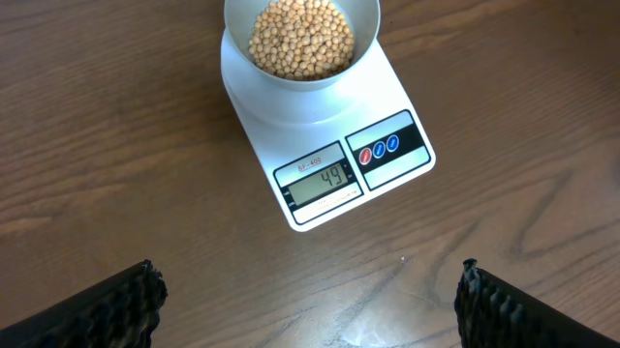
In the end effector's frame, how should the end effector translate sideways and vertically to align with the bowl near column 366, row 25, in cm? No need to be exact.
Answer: right: 5 cm; up: 7 cm
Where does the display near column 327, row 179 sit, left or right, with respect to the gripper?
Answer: right
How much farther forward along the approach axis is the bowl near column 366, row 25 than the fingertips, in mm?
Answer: around 217 mm
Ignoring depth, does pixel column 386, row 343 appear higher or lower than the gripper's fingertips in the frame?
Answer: lower
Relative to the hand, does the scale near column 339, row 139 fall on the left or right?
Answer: right
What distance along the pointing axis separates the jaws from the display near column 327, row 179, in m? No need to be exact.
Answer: around 0.19 m
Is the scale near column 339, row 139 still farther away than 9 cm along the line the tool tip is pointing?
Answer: yes
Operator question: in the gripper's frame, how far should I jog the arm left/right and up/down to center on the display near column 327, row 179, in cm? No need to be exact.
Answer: right: 1 cm; down: 6 cm
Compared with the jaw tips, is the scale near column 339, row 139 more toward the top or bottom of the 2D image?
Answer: top
